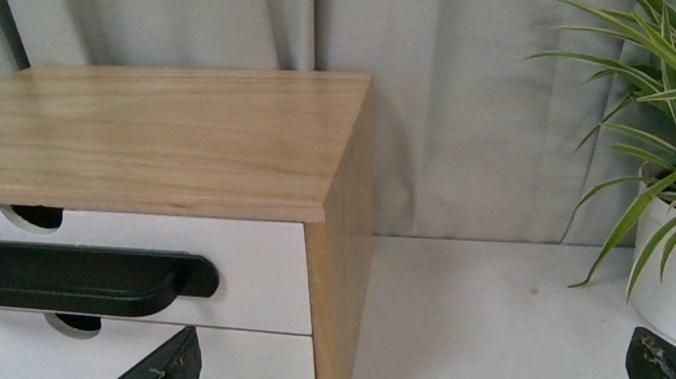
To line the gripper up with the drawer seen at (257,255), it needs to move 6.7 centimetres to the left.
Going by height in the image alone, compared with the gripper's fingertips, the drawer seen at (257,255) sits higher.
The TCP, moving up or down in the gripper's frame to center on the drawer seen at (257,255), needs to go 9.4 centimetres down.
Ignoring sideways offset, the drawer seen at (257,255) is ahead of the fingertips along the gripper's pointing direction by 17.0 centimetres.
